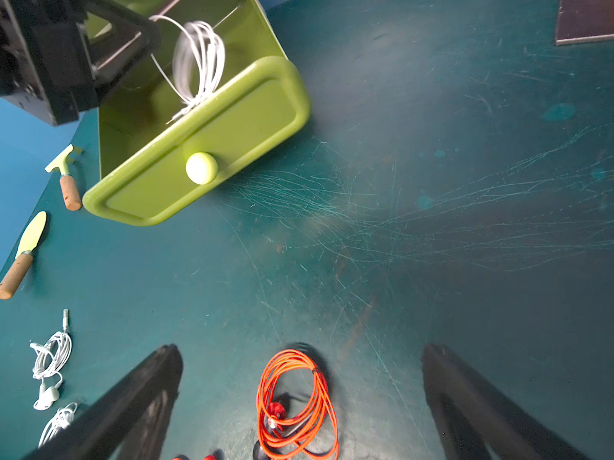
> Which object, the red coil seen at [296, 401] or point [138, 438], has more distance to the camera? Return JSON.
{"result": "red coil seen at [296, 401]"}
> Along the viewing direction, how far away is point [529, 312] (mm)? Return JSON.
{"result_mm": 179}
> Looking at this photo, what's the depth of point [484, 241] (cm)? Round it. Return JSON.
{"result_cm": 20}
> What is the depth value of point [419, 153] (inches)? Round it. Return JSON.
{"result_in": 10}
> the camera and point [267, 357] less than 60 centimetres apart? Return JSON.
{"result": true}
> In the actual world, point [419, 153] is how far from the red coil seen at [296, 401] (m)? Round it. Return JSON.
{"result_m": 0.23}
